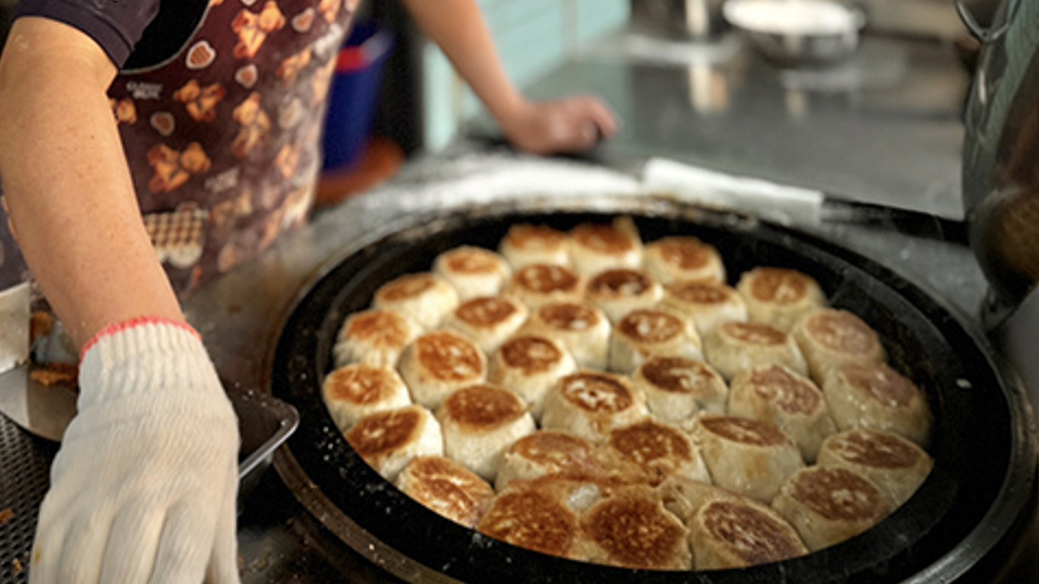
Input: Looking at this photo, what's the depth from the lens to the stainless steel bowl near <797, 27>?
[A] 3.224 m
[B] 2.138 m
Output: B
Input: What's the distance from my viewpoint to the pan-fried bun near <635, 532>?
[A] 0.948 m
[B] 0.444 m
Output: A
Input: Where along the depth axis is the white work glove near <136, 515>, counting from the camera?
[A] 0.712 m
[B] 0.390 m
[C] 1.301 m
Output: A
